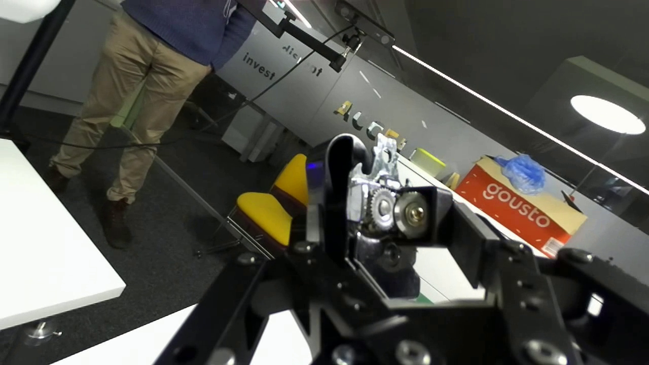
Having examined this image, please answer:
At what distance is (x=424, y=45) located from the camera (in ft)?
14.35

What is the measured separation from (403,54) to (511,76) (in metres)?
1.68

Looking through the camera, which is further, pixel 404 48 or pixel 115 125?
pixel 404 48

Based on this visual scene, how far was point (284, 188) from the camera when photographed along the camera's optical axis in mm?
2289

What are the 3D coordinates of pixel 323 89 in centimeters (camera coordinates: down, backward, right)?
(-63.2, -238.1, 2.7)

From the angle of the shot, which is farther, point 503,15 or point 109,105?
point 503,15

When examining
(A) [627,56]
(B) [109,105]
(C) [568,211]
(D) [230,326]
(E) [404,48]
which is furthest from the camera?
(E) [404,48]

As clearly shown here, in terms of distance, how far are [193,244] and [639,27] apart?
3131mm

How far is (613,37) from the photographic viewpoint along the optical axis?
2.40 meters

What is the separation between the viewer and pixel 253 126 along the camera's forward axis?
4265mm

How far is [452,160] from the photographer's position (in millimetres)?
2038

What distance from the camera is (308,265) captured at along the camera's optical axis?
0.11m

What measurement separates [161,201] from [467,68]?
12.129ft

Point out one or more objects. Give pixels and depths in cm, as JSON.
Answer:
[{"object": "opener", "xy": [388, 208], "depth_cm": 16.3}, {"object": "person", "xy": [172, 66], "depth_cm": 161.2}]

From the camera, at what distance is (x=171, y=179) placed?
2.72m

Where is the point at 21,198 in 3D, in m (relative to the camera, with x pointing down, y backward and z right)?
(0.028, -0.596, -0.511)

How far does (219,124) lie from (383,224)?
4563mm

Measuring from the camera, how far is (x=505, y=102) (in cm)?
422.0
